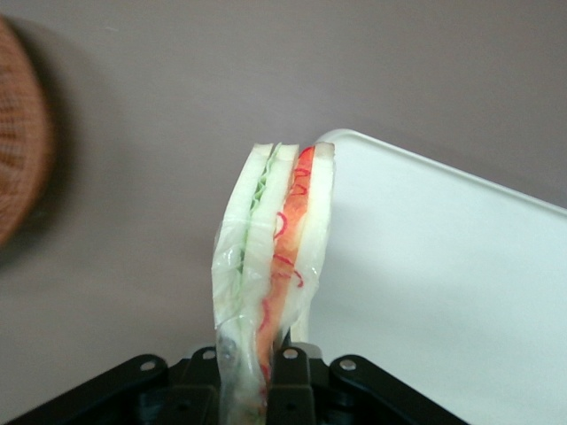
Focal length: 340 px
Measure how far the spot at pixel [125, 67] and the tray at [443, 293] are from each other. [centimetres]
40.0
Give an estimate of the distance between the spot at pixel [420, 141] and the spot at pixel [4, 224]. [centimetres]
40.3
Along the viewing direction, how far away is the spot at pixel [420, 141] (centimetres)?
34.2
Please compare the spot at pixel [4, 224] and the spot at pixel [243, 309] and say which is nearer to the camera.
spot at pixel [243, 309]
